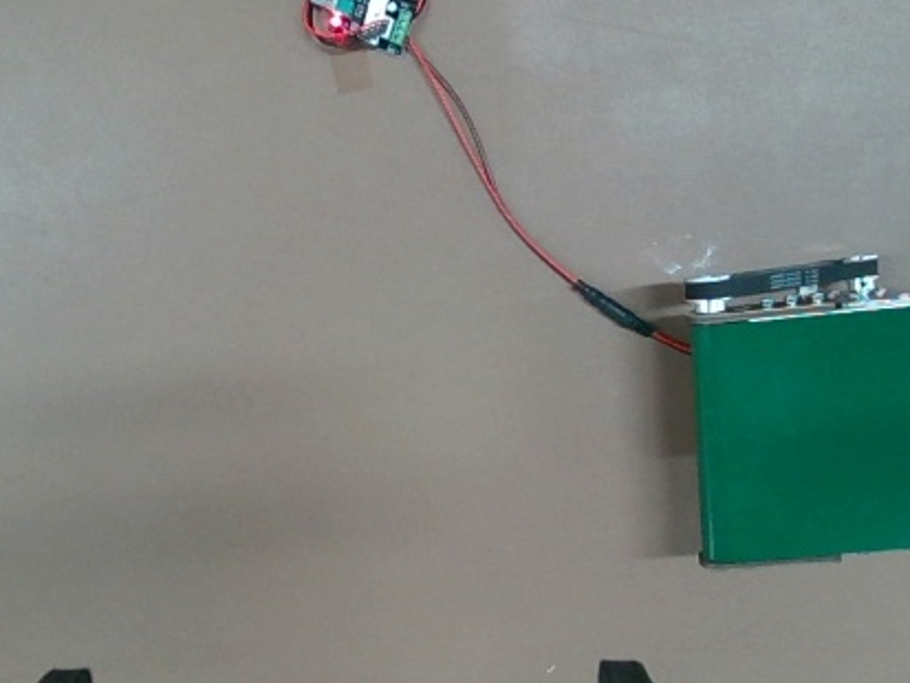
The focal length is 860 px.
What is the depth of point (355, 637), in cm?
61.7
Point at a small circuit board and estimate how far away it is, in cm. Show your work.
Pixel: (377, 16)
Endpoints: (333, 3), (408, 28)
Span in pixels = sqrt((408 - 333)^2 + (28 - 3)^2) = 79 px
Real span ≈ 4.9 cm
Distance = focal length * real span / span in pixels = 860 * 4.9 / 79 = 53.3 cm
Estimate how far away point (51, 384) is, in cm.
59.7
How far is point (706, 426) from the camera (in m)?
0.51
